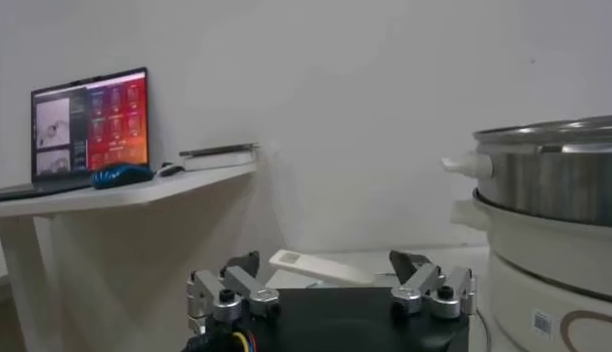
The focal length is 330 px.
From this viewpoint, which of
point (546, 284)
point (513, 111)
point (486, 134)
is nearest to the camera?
point (546, 284)

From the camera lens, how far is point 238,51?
74.4 cm

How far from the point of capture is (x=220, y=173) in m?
0.617

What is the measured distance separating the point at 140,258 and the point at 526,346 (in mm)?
906

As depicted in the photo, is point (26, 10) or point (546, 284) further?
point (26, 10)

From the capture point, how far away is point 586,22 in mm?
546

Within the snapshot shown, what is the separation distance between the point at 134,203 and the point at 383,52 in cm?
51.9

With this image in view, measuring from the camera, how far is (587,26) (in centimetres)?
54.6

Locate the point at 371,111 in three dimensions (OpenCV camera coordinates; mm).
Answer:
(133, -130, 672)

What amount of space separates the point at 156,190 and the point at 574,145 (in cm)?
44.8

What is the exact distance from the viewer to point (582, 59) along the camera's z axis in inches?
21.79

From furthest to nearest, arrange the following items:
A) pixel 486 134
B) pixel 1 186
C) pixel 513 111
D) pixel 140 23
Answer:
pixel 1 186
pixel 140 23
pixel 513 111
pixel 486 134

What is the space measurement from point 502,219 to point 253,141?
0.553m

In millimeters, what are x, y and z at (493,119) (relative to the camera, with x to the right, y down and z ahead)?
(347, -104, 606)

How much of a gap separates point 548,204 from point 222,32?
2.334ft

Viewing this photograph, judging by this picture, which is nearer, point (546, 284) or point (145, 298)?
point (546, 284)

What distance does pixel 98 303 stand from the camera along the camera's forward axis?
3.254 ft

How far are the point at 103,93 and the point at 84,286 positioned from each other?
23.22 inches

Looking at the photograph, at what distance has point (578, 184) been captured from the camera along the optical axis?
9.78 inches

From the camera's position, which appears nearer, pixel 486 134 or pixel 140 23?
pixel 486 134

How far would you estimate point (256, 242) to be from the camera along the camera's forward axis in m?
0.793

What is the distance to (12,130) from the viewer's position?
100.0 cm

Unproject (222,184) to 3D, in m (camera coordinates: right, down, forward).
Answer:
(-0.201, 0.019, 0.799)
